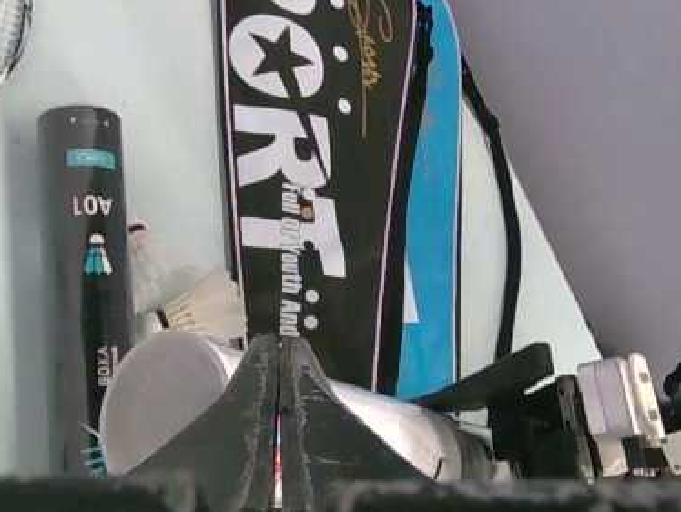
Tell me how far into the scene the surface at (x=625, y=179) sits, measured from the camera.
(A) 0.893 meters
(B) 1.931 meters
A
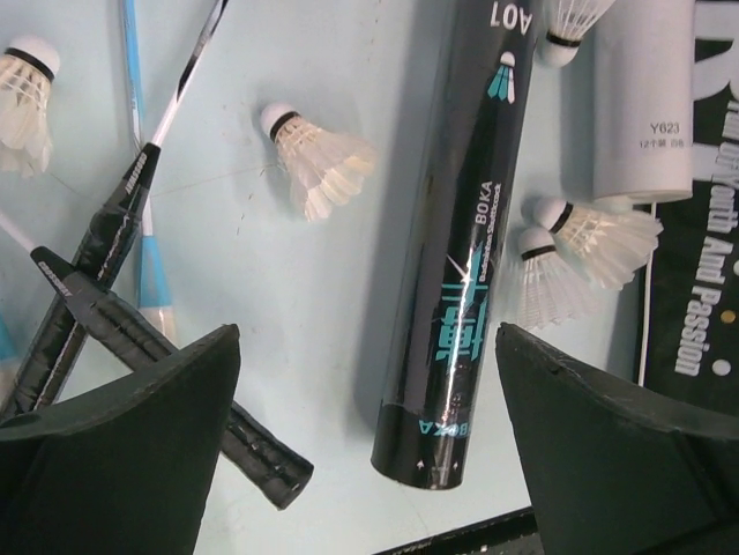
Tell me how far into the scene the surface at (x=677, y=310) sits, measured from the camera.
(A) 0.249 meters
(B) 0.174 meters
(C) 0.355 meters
C
